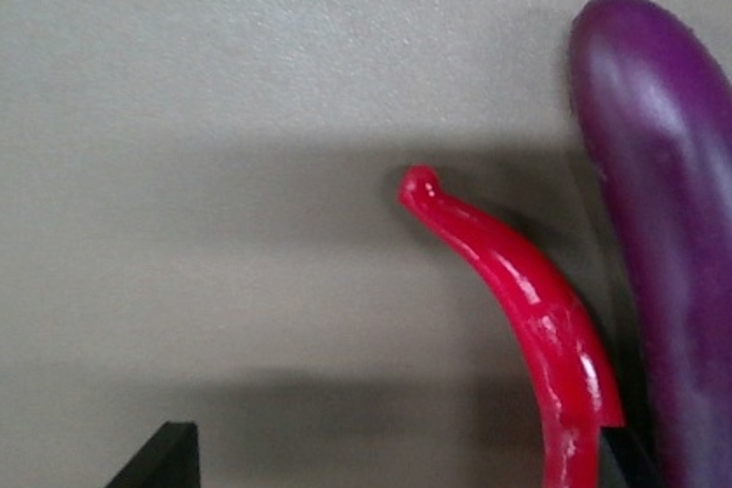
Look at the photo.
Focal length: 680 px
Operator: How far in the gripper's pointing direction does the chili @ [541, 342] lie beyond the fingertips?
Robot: Approximately 1.3 cm.
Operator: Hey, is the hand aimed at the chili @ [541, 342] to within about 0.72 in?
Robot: nope
